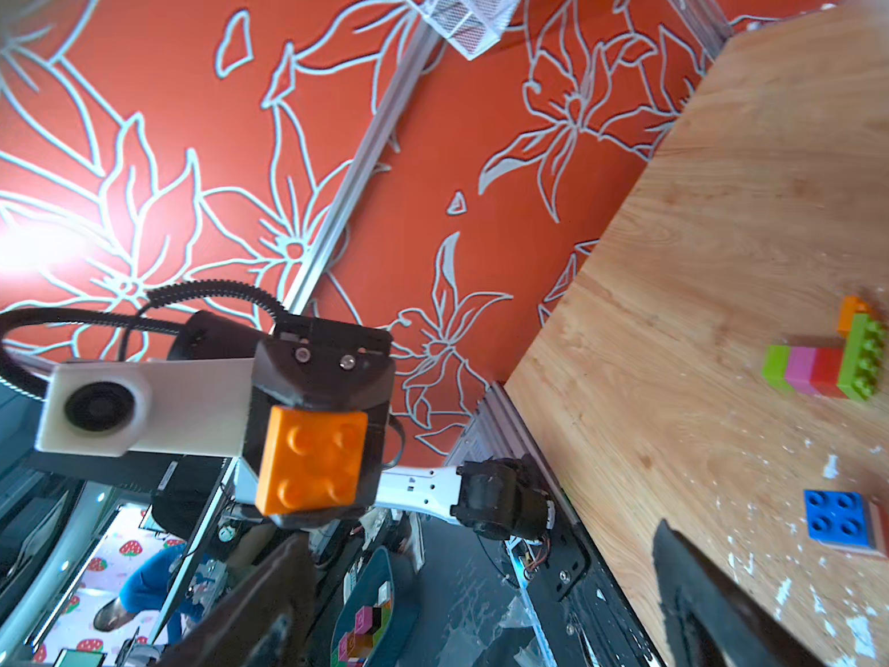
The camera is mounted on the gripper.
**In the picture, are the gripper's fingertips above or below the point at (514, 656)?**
Above

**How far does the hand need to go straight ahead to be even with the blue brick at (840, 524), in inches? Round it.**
5 inches

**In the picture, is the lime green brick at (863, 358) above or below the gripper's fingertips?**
Above

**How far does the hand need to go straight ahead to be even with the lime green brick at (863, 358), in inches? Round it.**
9 inches

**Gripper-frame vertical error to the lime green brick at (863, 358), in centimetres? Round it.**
Down: 7 centimetres

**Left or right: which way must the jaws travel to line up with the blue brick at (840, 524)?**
Right

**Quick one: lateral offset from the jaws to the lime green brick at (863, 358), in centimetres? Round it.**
Right: 31 centimetres

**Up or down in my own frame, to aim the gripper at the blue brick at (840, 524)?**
Down

